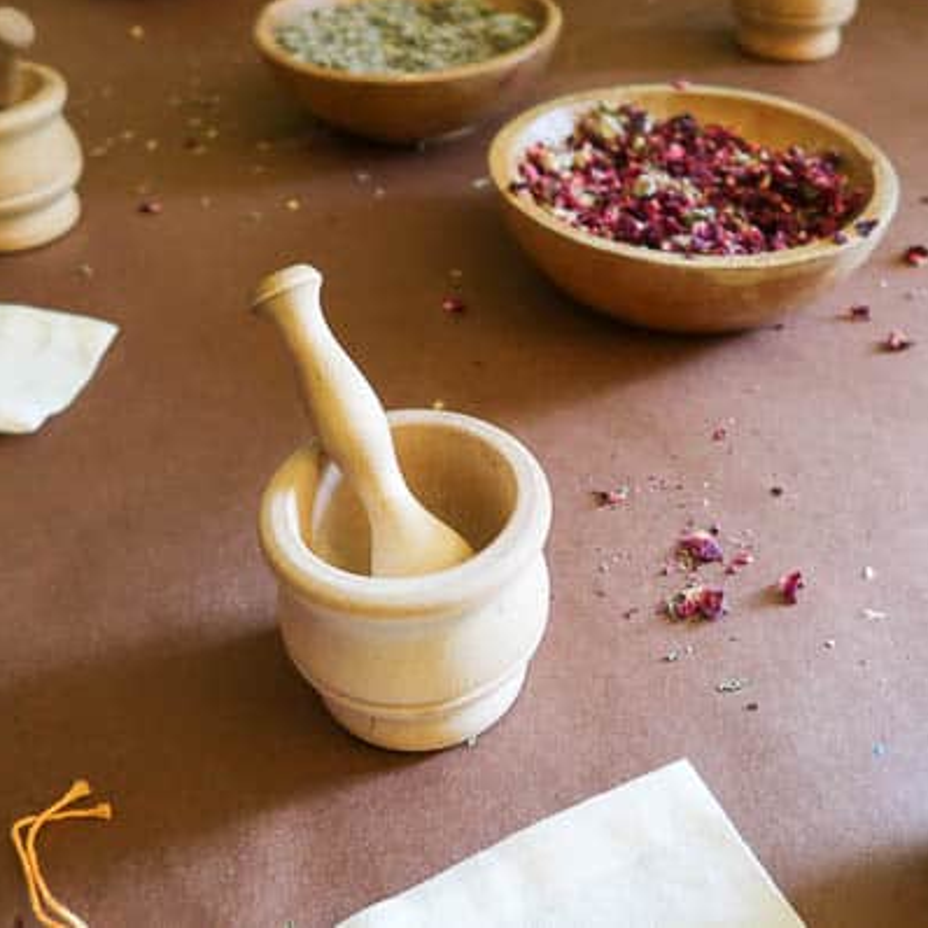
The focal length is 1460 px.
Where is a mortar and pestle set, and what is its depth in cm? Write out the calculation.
Location: (397, 551)
Endpoints: (304, 266), (462, 737)
Size in the image = √((462 - 304)² + (737 - 266)²) = 497 px
Physical size ≈ 13.2 cm
Depth = focal length × physical size / size in the image = 1460 × 13.2 / 497 = 38.8 cm
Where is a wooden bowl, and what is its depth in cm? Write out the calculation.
Location: (691, 276)
Endpoints: (504, 211), (891, 215)
Size in the image = √((891 - 504)² + (215 - 211)²) = 387 px
Physical size ≈ 13.4 cm
Depth = focal length × physical size / size in the image = 1460 × 13.4 / 387 = 50.6 cm
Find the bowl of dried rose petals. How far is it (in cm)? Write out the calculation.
Location: (691, 201)
Endpoints: (495, 183), (891, 215)
Size in the image = √((891 - 495)² + (215 - 183)²) = 397 px
Physical size ≈ 14.7 cm
Depth = focal length × physical size / size in the image = 1460 × 14.7 / 397 = 54.1 cm
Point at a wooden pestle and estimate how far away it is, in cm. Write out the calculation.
Location: (355, 430)
Endpoints: (276, 271), (427, 572)
Size in the image = √((427 - 276)² + (572 - 271)²) = 337 px
Physical size ≈ 9.0 cm
Depth = focal length × physical size / size in the image = 1460 × 9.0 / 337 = 39.0 cm
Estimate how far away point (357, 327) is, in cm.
54.4
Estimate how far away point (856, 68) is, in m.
0.73
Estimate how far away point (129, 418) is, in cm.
50.3
